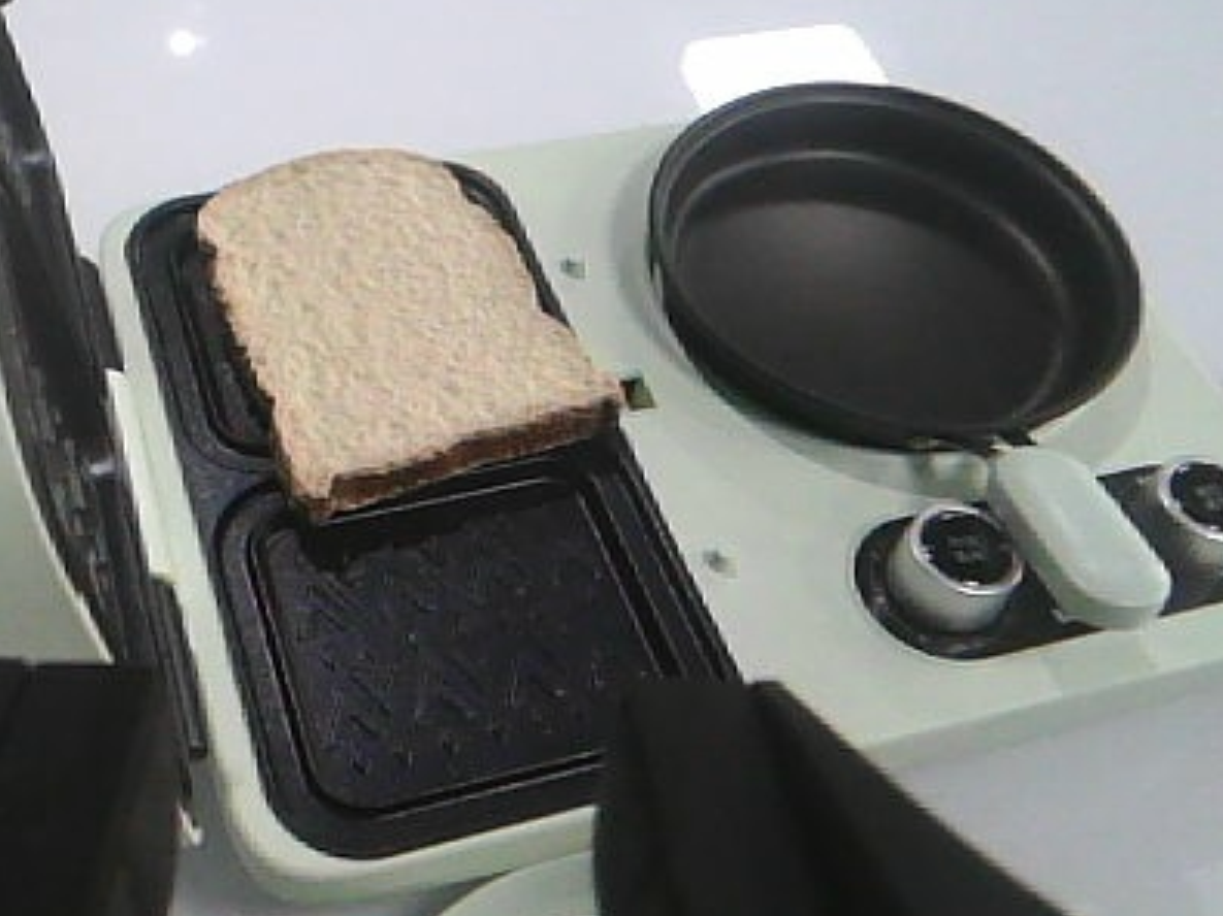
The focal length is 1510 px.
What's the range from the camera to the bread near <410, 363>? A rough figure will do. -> 18 inches.
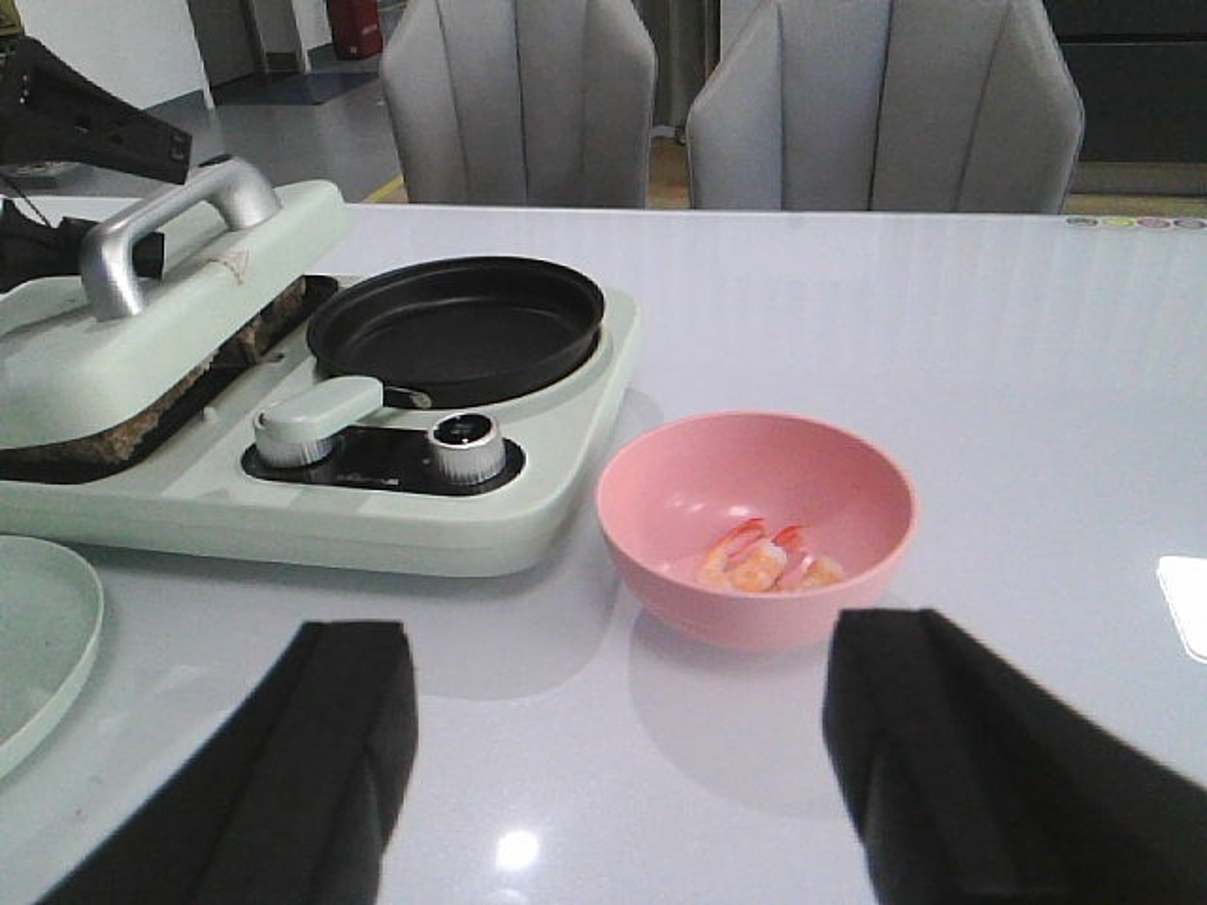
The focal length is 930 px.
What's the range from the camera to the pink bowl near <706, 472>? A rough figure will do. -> 17 inches.
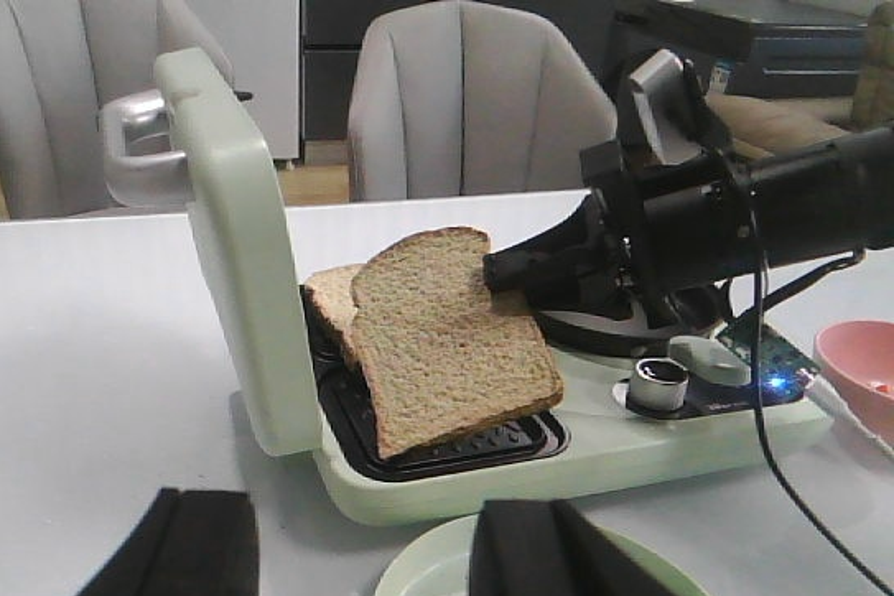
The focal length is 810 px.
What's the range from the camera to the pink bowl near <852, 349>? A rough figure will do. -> 25 inches.
